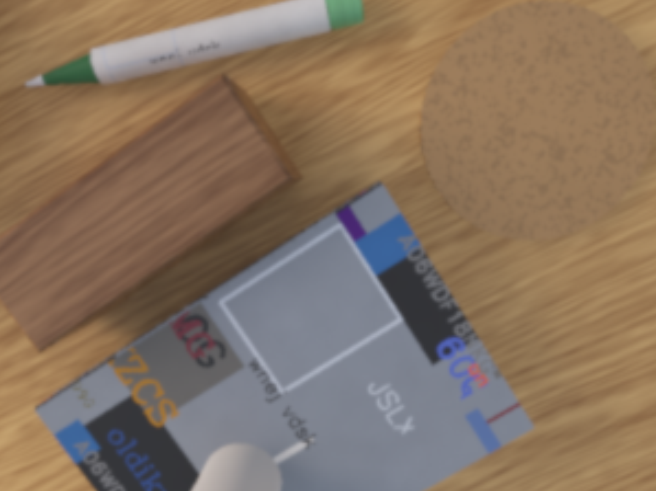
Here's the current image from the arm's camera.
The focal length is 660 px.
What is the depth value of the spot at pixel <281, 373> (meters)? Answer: ~0.269 m.
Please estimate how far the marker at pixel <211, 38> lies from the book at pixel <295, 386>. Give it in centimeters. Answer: ~14.7 cm.
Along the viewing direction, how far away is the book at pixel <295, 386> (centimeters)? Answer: ~27.0 cm.
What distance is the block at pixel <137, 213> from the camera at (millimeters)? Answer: ~244 mm.
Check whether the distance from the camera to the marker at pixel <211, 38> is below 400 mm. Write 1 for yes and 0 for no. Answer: 1
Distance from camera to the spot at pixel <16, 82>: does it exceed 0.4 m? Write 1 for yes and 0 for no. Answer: 0
